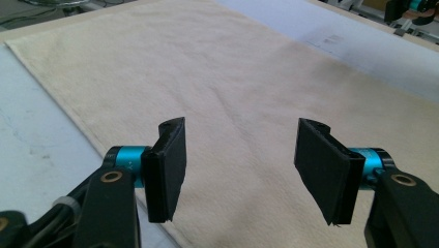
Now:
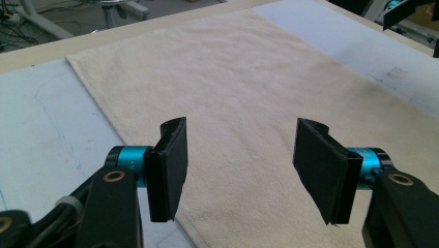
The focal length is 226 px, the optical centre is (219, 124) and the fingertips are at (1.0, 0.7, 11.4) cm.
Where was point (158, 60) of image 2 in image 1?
[103, 40]
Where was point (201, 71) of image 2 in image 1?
[145, 47]
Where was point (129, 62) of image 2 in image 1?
[73, 43]
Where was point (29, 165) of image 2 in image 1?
out of view
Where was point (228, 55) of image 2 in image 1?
[172, 32]
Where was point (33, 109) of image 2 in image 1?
out of view
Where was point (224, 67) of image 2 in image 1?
[168, 43]
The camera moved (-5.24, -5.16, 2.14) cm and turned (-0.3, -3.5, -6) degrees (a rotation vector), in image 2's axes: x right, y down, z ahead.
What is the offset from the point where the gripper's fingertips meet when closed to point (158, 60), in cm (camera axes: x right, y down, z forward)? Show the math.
Match in image 1: (103, 40)
Lens distortion: small
With the camera's turn undone = (103, 40) rotated by (0.3, 3.5, 6) degrees = (129, 30)
Disparity in y = 30 − 60 = -30 px
Pixels from centre = 30 − 124 = -94 px
Depth = (focal length × move down − pixels from centre × move ahead) ÷ disparity = (226 × (-5.16) − (-94) × 2.14) ÷ (-30) = (-1166.16 − (-201.16)) ÷ (-30) = -965 ÷ (-30) = 32.2 cm
Right of the camera = (x − centre x) × depth ÷ focal length = (158 − 219) × 32.2 ÷ 226 = -8.7 cm
Down from the camera = (y − centre y) × depth ÷ focal length = (60 − 124) × 32.2 ÷ 226 = -9.1 cm
From the fingertips = (right, down, depth) − fingertips = (-8.7, -9.1, 32.2) − (1.0, 0.7, 11.4) = (-9.7, -9.8, 20.8) cm
Is that point where the fingertips would close? no
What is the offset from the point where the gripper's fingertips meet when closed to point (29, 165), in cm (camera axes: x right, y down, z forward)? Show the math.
Match in image 1: out of view, so can't triangulate
Depth ≈ 19.2 cm
Right of the camera ≈ -16.4 cm
Down from the camera ≈ 3.6 cm
From the fingertips = (right, down, depth) − fingertips = (-16.4, 3.6, 19.2) − (1.0, 0.7, 11.4) = (-17.4, 2.9, 7.8) cm
Is that point where the fingertips would close? no
